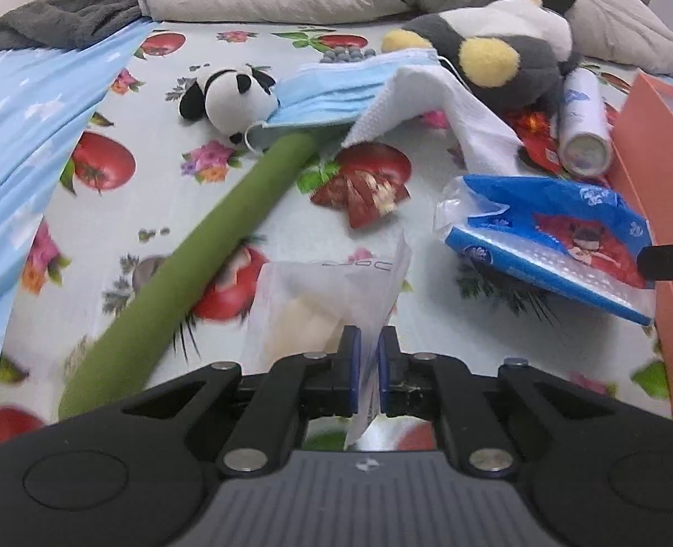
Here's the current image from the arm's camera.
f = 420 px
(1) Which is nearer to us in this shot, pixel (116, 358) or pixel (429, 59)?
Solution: pixel (116, 358)
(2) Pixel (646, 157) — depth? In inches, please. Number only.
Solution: 12
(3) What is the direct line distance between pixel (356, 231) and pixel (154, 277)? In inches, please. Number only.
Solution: 6
